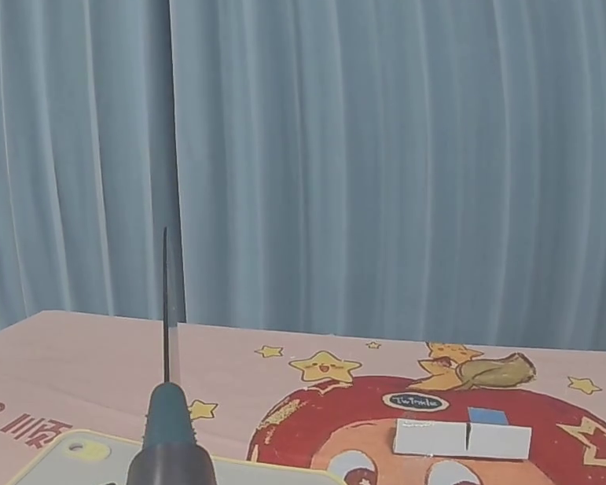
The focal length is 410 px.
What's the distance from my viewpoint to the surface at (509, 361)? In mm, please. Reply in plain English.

Roughly 505 millimeters.

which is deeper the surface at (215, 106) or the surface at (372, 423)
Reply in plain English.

The surface at (215, 106), I'd say.

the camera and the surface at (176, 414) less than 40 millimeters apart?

nope

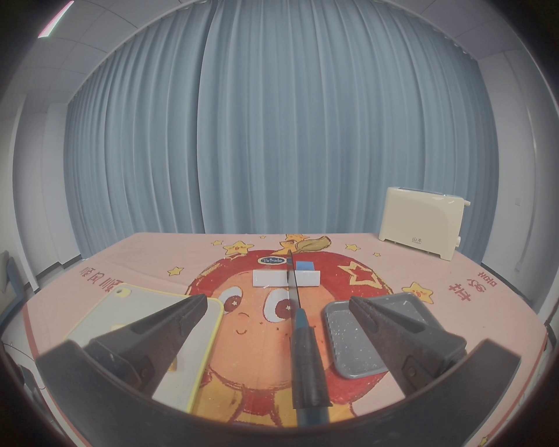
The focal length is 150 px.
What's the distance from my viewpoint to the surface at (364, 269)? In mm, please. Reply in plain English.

Roughly 284 millimeters.

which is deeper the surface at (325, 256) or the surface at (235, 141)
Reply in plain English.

The surface at (235, 141), I'd say.

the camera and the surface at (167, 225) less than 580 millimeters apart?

nope

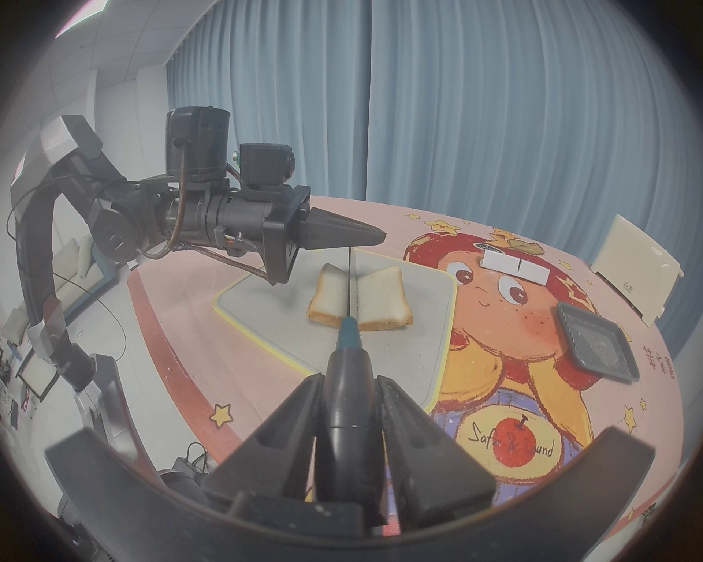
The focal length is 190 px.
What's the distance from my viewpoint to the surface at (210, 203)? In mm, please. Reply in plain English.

Roughly 125 millimeters.

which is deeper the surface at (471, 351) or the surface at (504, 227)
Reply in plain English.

The surface at (504, 227), I'd say.

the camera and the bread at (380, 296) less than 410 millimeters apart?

yep

